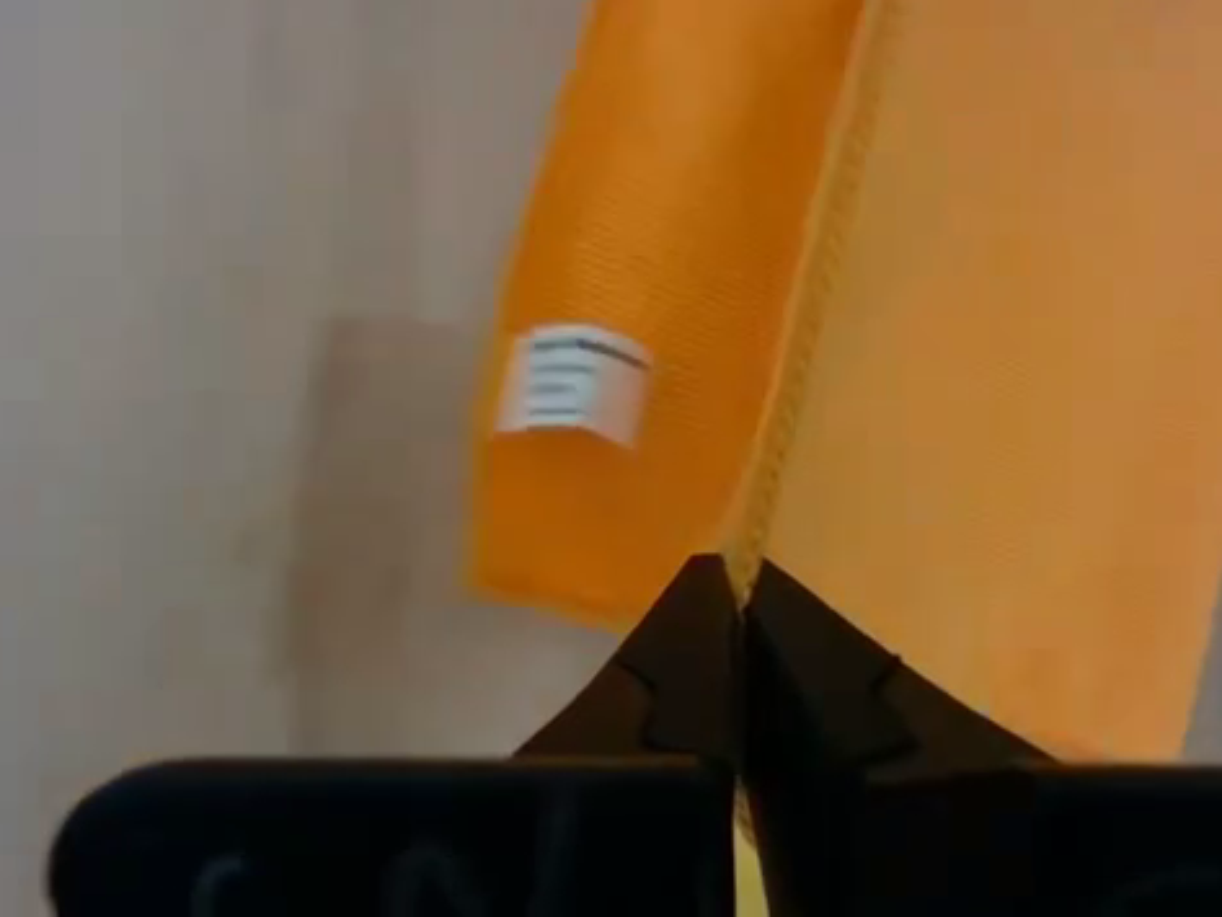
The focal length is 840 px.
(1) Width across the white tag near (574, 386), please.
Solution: Looks like 2.6 centimetres.
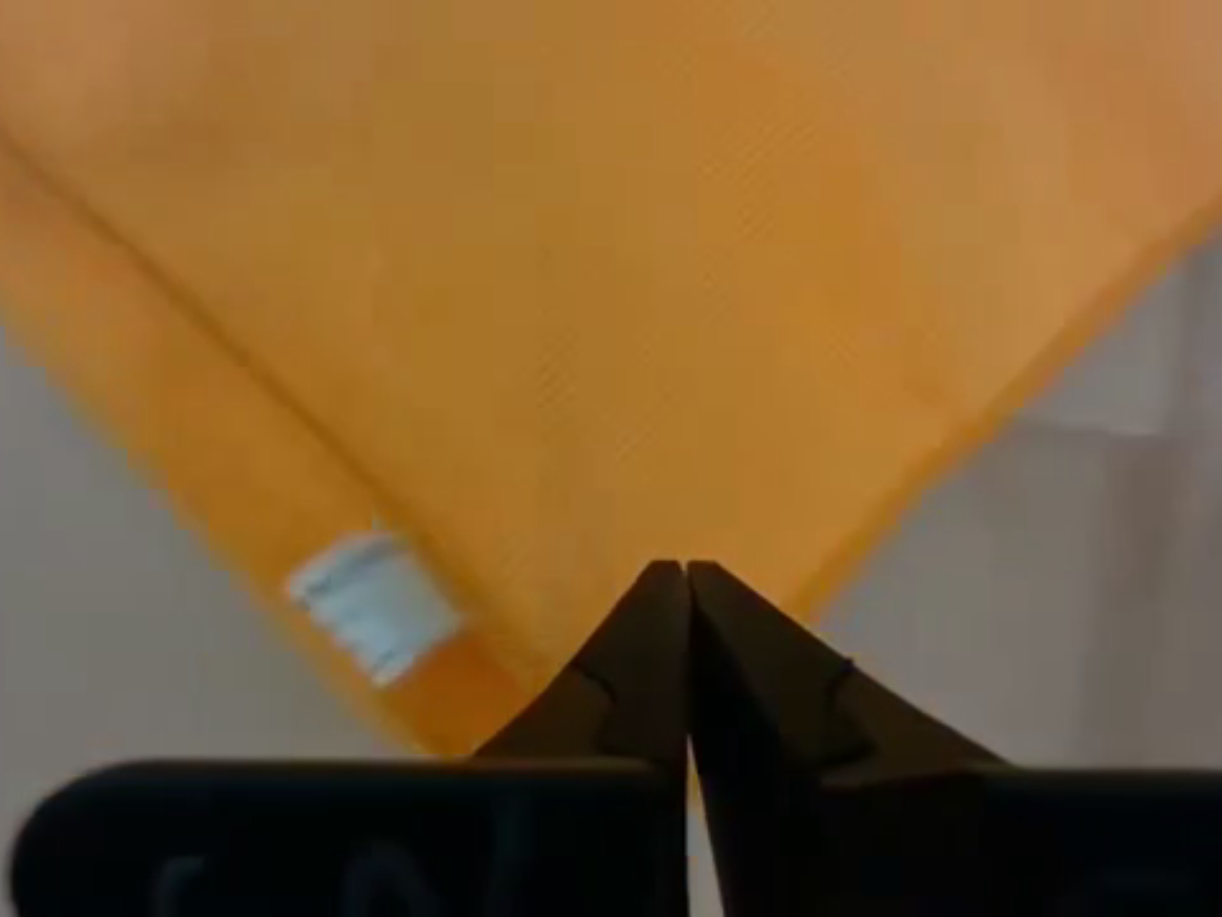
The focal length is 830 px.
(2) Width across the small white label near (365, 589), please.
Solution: Looks like 2.3 centimetres.
